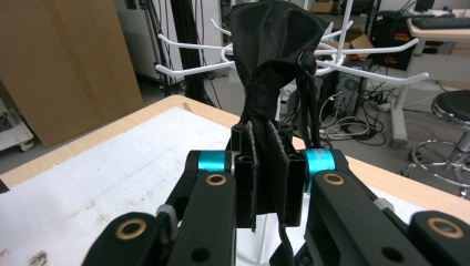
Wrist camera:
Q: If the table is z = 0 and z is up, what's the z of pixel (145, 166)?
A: approximately 0.0 inches
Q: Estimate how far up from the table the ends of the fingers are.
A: approximately 7.7 inches
